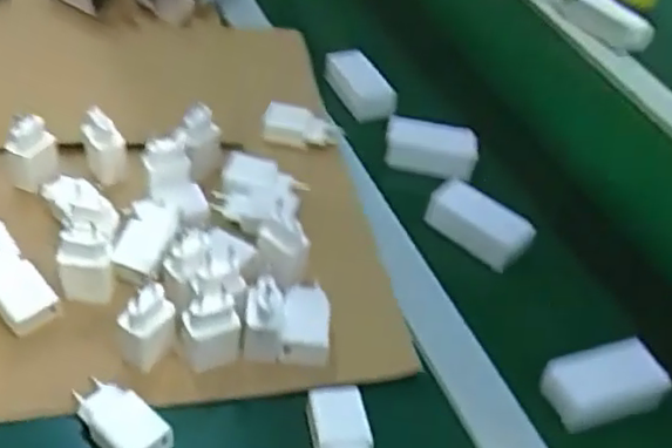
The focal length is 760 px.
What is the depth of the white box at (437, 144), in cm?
80.8
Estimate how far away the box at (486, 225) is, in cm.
72.9
